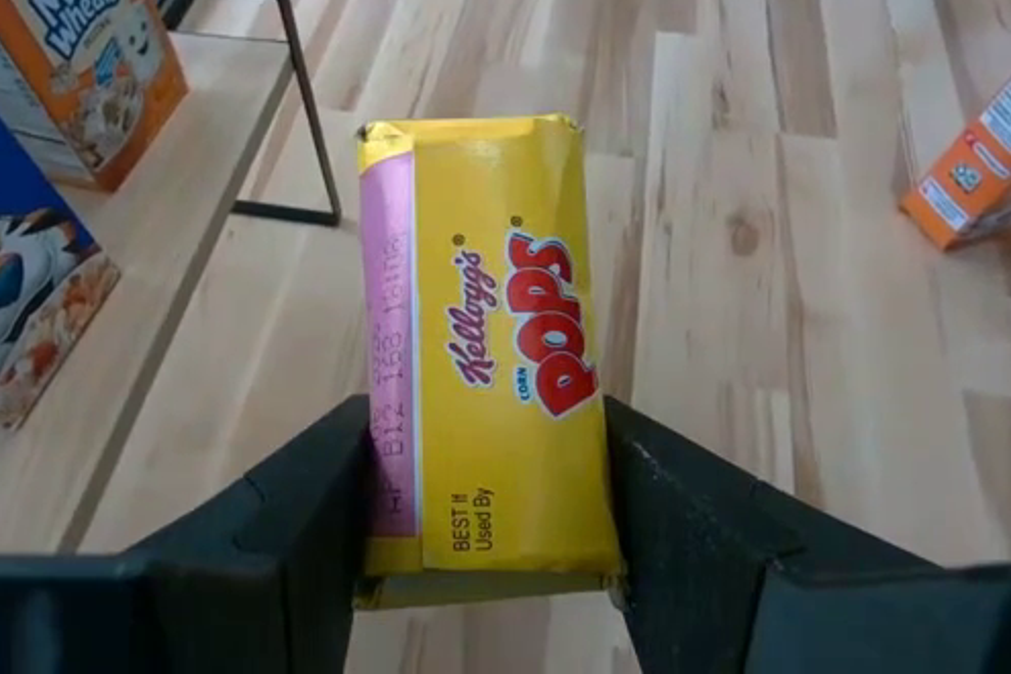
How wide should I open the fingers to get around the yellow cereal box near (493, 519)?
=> about 3.0 centimetres
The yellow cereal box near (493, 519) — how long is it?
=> about 6.5 centimetres
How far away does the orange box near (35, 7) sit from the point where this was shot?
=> about 22.4 centimetres
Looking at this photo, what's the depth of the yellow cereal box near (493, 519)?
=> about 8.1 centimetres
